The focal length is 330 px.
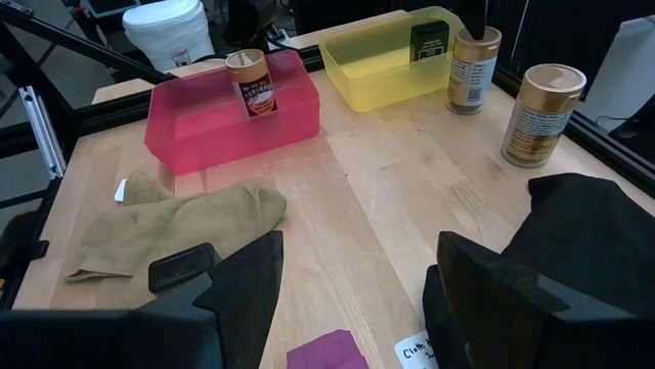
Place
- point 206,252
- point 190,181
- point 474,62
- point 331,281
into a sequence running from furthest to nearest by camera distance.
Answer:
point 190,181 > point 474,62 > point 331,281 > point 206,252

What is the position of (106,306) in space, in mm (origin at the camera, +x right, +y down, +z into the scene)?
(-239, 128, 352)

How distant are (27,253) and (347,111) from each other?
0.49 meters

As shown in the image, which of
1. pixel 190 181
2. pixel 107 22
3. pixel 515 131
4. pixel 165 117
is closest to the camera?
pixel 515 131

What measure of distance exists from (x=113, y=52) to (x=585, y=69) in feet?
6.95

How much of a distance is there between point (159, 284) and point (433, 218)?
28.9 cm

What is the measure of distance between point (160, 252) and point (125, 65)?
0.38 metres

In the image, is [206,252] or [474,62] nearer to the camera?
[206,252]

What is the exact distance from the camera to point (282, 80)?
62.4 centimetres

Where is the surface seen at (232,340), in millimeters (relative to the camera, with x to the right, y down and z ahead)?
(-19, 30, 65)

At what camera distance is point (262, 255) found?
0.274ft

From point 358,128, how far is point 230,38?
0.28 meters

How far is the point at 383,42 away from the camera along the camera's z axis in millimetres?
654

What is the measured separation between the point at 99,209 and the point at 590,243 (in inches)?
23.14

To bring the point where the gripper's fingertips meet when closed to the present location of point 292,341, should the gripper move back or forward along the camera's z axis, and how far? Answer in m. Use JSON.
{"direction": "forward", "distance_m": 0.202}

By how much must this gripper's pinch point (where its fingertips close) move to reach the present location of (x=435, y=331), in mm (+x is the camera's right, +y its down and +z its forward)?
(74, 98, 158)

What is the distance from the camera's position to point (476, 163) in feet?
1.44

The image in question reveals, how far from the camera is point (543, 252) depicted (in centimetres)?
29.0

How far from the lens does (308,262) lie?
0.37 metres

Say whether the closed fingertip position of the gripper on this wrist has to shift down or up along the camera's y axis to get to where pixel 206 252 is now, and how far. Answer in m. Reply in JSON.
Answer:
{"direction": "down", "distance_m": 0.040}

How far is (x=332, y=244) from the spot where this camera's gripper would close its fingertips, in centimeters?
27.5

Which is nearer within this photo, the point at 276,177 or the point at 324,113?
the point at 276,177

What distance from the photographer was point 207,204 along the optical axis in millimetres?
389

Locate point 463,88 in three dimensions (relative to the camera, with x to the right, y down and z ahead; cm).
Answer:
(19.4, -14.3, 48.4)

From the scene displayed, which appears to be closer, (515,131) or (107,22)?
(515,131)

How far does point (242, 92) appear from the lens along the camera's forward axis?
0.51 m

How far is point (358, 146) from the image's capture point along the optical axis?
0.49 m
